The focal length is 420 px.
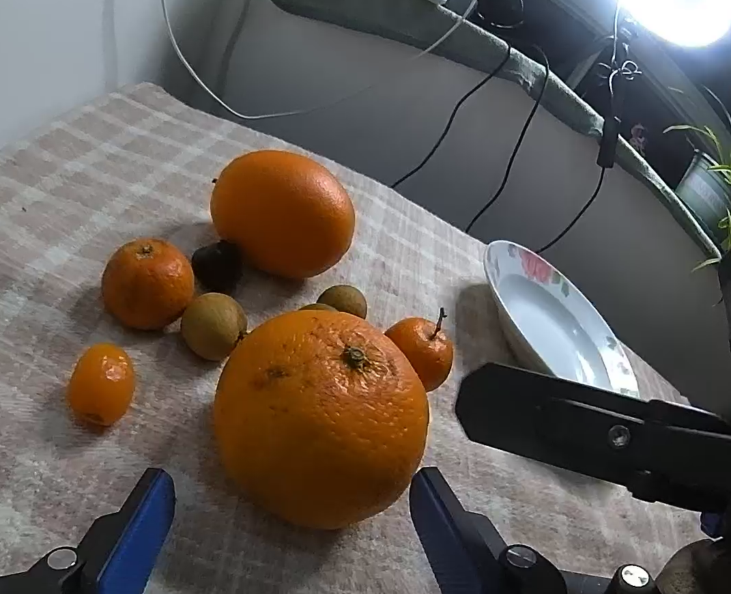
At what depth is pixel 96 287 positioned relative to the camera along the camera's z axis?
156 millimetres

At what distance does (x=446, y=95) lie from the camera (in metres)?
0.455

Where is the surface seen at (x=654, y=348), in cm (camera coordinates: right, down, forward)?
(52.2, 6.4, 61.6)

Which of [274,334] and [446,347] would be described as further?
[446,347]

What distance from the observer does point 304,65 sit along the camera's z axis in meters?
0.453

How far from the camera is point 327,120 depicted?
491mm

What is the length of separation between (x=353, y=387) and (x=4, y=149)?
0.273 meters

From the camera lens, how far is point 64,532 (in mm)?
85

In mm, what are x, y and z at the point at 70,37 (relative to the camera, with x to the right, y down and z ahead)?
(-196, -203, 206)

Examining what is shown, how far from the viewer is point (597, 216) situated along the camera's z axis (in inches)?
20.07

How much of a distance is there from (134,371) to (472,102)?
46.7cm

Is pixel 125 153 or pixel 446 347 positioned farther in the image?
pixel 125 153

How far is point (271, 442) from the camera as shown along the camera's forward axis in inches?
4.13

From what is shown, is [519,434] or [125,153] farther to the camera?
[125,153]

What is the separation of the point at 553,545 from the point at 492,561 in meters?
0.150

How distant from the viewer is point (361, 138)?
0.500 m

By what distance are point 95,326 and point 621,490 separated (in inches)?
13.73

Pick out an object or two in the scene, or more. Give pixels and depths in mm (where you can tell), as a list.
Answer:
- stem (438, 326)
- small oval orange fruit (100, 384): 111 mm
- tangerine (147, 283): 143 mm
